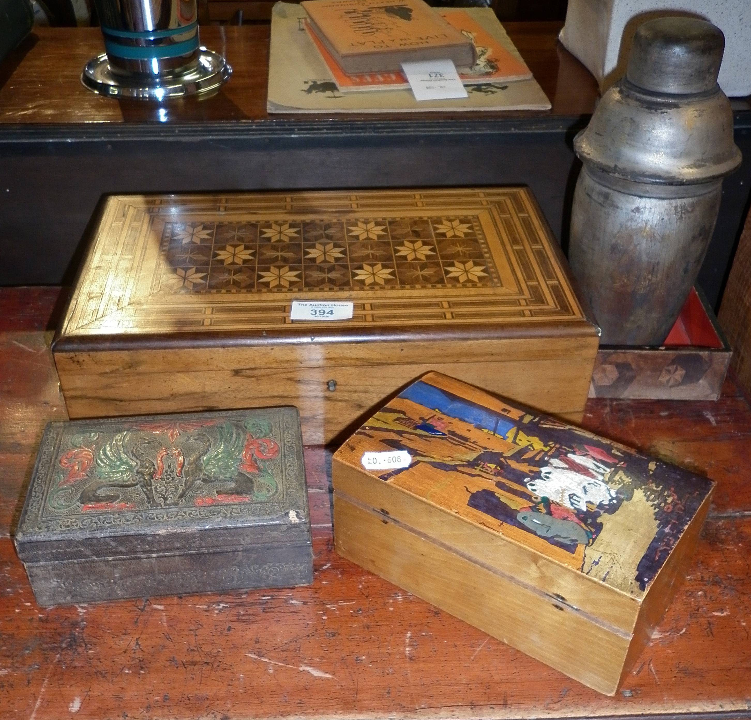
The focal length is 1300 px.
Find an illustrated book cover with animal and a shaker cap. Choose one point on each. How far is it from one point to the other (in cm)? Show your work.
Illustrated book cover with animal: at (474, 74), depth ≈ 104.4 cm
Shaker cap: at (676, 55), depth ≈ 79.4 cm
Difference in the image plane ≈ 11.3 cm
Depth difference = 104.4 - 79.4 = 25.0 cm
Distance = sqrt(difference in the image plane^2 + depth difference^2) = sqrt(11.3^2 + 25.0^2) = 27.4 cm
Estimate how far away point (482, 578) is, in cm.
72.3
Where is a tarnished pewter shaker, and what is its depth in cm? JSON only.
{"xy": [652, 182], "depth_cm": 81.9}
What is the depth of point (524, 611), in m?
0.718
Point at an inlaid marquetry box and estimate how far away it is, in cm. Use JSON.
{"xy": [353, 248], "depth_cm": 88.8}
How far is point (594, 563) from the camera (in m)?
0.685
